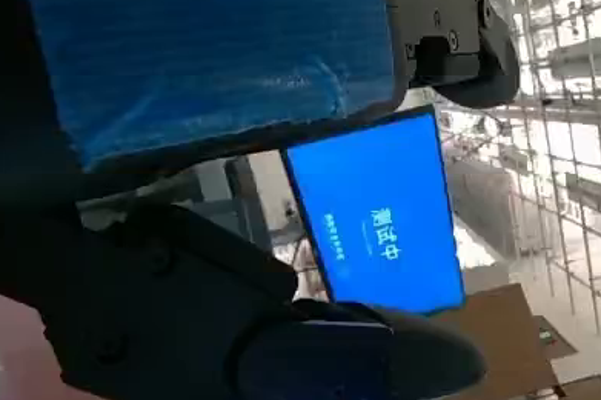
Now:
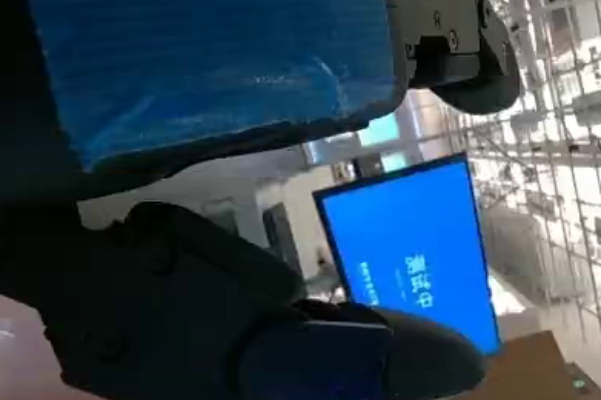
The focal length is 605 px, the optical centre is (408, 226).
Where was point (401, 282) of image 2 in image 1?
[367, 234]
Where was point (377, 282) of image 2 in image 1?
[342, 234]
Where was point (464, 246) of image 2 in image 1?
[431, 200]
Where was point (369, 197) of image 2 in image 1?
[336, 148]
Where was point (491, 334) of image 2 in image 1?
[456, 287]
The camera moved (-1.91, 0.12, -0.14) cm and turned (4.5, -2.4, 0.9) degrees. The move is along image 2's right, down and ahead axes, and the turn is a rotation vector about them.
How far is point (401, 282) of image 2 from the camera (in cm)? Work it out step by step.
Same point in image 1: (367, 234)
Lens distortion: small
Without the rotation = (367, 234) rotated by (-4.5, 2.4, -0.9) degrees = (393, 282)
Parallax in x = 393 - 401 = -8 px, too small to triangulate
Depth by eye ≈ 146.0 cm
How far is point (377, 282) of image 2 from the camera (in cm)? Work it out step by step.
Same point in image 1: (342, 234)
Lens distortion: small
Without the rotation = (342, 234) rotated by (-4.5, 2.4, -0.9) degrees = (368, 282)
Parallax in x = 368 - 377 = -9 px, too small to triangulate
Depth by eye ≈ 144.7 cm
